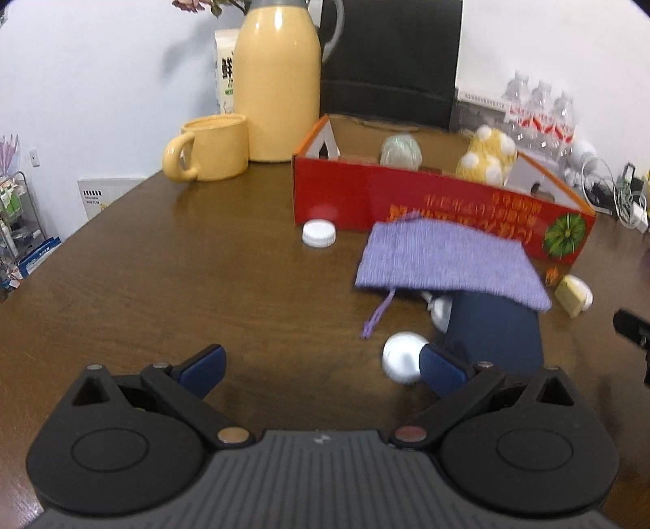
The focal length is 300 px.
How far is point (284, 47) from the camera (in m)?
0.332
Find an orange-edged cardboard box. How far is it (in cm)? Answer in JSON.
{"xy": [341, 184], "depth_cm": 25.2}
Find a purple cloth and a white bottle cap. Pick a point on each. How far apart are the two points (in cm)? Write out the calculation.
Purple cloth: pixel (421, 254), depth ~ 21.0 cm
White bottle cap: pixel (319, 234), depth ~ 26.2 cm
Gap across the image ~ 7.6 cm
Depth gap = 26.2 - 21.0 = 5.2 cm
Straight-line distance = sqrt(gap across the image**2 + depth gap**2) = sqrt(7.6**2 + 5.2**2) = 9.2 cm
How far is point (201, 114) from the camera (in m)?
0.658
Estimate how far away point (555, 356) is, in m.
0.170
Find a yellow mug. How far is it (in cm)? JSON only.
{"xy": [213, 144], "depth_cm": 34.8}
